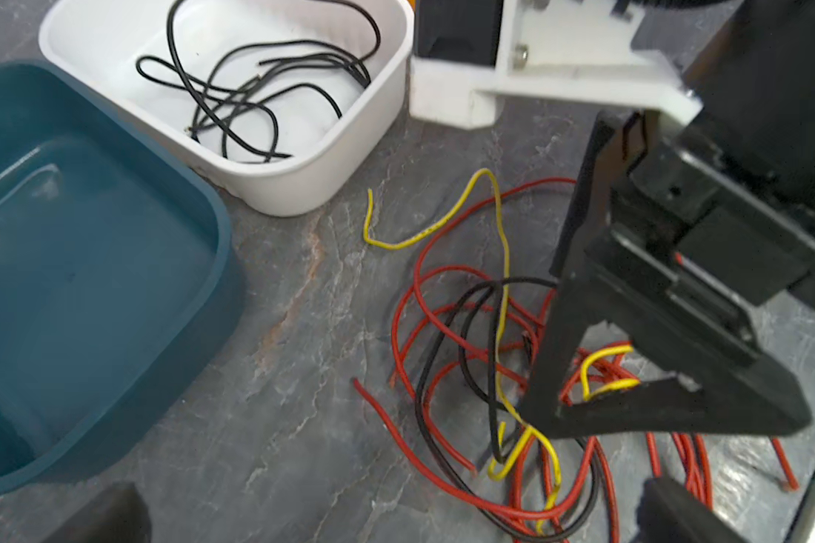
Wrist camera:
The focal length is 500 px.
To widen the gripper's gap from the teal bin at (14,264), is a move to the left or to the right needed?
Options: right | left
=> right
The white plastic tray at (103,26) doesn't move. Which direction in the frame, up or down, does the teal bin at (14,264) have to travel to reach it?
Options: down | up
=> up
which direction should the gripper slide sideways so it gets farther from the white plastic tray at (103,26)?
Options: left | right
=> right
